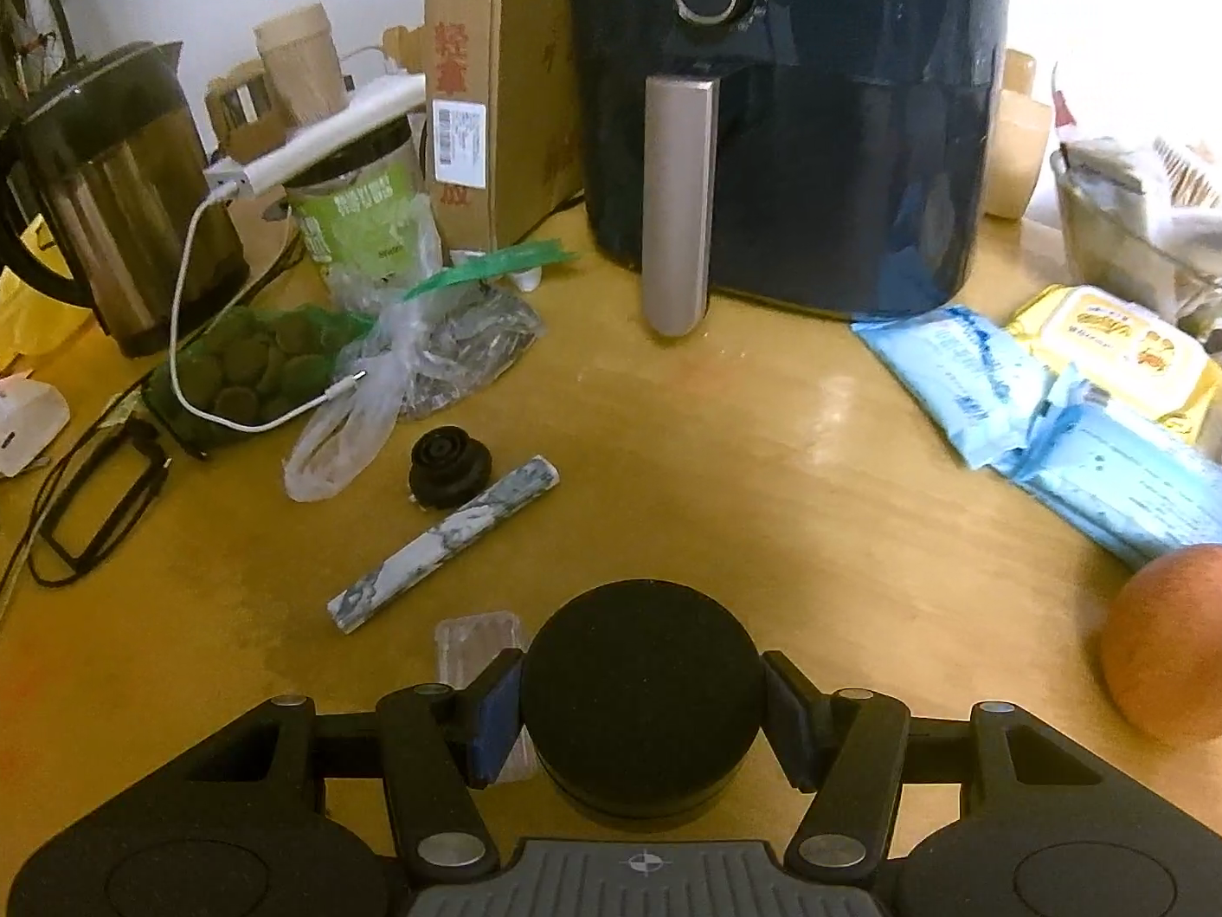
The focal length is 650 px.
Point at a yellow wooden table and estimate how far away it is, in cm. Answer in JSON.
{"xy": [782, 497], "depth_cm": 28.6}
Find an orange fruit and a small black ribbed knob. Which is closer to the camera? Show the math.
Orange fruit: pixel (1189, 644), depth ~ 16.3 cm
Small black ribbed knob: pixel (449, 462), depth ~ 28.5 cm
Comparison: 16.3 < 28.5
Answer: orange fruit
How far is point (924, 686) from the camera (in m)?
0.224
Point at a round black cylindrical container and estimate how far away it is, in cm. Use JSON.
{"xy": [639, 692], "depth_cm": 12.6}
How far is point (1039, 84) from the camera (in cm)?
41.0
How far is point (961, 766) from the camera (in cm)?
8.4
